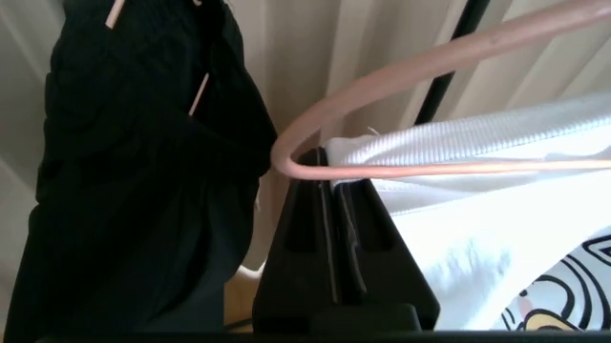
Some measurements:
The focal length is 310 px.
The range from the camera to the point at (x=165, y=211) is 219 mm.
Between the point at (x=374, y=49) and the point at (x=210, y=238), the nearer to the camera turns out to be the point at (x=210, y=238).
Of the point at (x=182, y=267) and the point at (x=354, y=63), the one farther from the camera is the point at (x=354, y=63).
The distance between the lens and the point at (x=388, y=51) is 630 mm.
